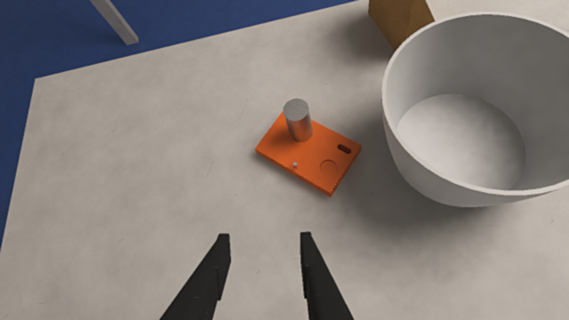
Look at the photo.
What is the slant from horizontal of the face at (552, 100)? Around 79°
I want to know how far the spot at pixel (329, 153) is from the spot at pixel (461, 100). Around 21.7 cm
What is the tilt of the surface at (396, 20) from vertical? Around 0°
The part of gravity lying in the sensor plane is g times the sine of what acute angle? Around 25°
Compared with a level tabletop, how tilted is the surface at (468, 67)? Around 77°
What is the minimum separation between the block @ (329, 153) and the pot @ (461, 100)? Around 3.8 cm
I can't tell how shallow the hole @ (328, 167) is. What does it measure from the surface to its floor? Around 0.4 cm
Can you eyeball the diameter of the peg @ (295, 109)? Around 3.5 cm
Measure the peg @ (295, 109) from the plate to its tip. Around 6.6 cm
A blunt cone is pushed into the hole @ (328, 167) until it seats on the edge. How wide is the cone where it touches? Around 2.5 cm
